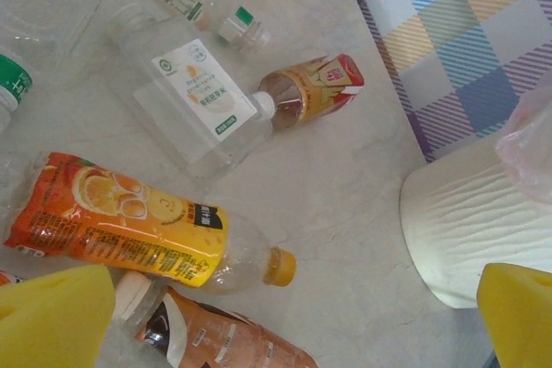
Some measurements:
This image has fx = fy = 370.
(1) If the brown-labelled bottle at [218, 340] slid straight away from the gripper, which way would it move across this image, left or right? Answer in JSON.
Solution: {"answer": "left"}
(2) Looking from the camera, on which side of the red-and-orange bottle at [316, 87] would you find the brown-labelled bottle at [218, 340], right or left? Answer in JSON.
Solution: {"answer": "left"}
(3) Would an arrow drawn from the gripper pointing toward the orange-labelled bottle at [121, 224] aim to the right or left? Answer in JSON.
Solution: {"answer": "left"}
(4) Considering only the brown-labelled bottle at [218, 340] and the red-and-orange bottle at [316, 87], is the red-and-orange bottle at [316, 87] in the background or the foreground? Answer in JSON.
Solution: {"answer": "the background"}
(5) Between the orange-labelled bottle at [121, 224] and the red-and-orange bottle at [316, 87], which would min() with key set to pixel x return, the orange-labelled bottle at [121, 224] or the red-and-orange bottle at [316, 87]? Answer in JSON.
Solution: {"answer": "the orange-labelled bottle"}
